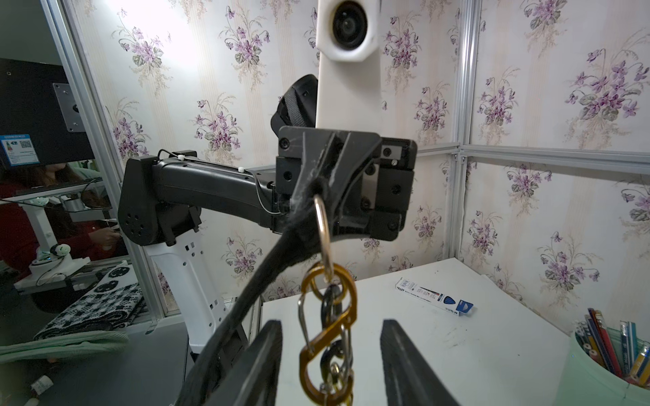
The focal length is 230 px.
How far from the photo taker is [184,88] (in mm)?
579

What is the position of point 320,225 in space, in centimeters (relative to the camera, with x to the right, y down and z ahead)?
(-0.2, 0.7, 7.8)

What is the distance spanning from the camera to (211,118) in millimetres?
610

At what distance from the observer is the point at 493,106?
0.666 meters

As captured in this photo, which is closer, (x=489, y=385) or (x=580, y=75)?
(x=489, y=385)

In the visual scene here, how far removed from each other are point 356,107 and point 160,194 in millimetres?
284

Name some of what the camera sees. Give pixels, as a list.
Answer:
- gold clasp [351,299]

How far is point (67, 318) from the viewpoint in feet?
2.152

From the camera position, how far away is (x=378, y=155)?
5.49 inches

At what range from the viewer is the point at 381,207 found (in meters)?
0.163

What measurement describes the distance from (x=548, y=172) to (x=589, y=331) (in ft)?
1.169

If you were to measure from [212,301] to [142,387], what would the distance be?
11.85 inches

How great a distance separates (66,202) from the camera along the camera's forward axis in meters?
0.668

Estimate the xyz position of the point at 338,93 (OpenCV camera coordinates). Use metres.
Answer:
(0.008, -0.068, 0.154)

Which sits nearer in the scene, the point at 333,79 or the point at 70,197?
the point at 333,79

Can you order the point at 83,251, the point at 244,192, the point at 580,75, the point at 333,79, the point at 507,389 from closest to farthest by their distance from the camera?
the point at 333,79, the point at 244,192, the point at 507,389, the point at 580,75, the point at 83,251

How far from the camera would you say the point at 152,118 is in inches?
22.86

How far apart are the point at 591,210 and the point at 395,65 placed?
1.875 ft
